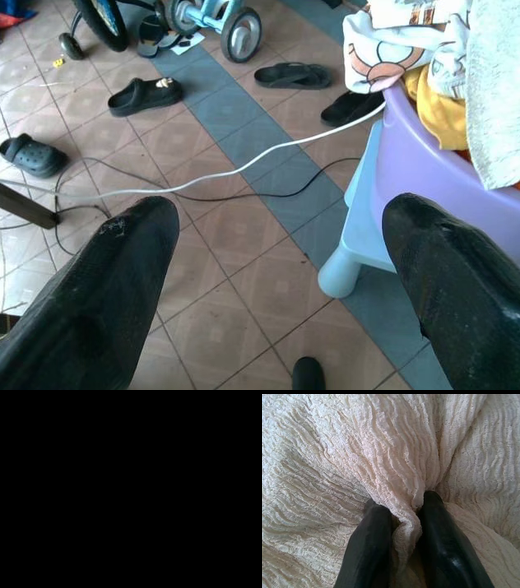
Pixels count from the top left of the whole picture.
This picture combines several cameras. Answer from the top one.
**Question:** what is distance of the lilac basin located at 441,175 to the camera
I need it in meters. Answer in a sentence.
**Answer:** From the viewpoint of this photo, the lilac basin located at 441,175 is 0.258 meters away.

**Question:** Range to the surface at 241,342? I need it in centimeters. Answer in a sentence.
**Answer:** Seen from the camera, the surface at 241,342 lies at a depth of 76.6 centimeters.

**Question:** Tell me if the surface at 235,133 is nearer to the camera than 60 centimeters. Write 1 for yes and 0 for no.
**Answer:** 0

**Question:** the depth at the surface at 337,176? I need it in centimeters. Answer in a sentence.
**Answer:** The surface at 337,176 lies at roughly 90.7 centimeters from the camera.

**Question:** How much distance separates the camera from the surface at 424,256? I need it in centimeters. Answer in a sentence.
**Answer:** Seen from the camera, the surface at 424,256 lies at a depth of 7.7 centimeters.

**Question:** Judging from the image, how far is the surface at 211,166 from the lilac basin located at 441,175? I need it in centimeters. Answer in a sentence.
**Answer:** The surface at 211,166 and the lilac basin located at 441,175 are 77.1 centimeters apart.

